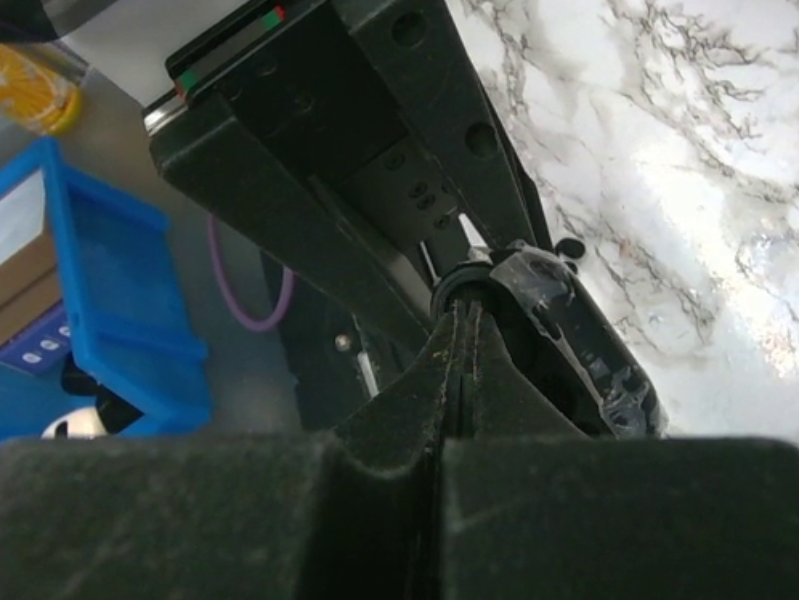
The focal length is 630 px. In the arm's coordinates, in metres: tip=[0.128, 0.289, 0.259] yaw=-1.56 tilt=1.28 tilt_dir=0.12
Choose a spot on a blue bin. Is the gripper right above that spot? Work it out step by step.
Blue bin: at (132, 339)
Spot straight below the gripper: (628, 432)
Offset right in the picture ≈ -0.313 m
Offset up in the picture ≈ 0.064 m
Picture right, in the arm's axes = (cos(yaw), sin(yaw)) = (cos(-1.56), sin(-1.56)) = (0.011, -1.000)
Picture up, in the arm's axes = (-sin(yaw), cos(yaw)) = (1.000, 0.011)
Move = offset right × picture right + offset up × picture up = -0.313 × (0.011, -1.000) + 0.064 × (1.000, 0.011) = (0.061, 0.314) m
New position = tip + move = (0.128, 0.289) + (0.061, 0.314) = (0.189, 0.603) m
Length of the move = √(0.061² + 0.314²) = 0.320 m
Lined up (within 0.02 m)? 0.320 ≥ 0.02, so no
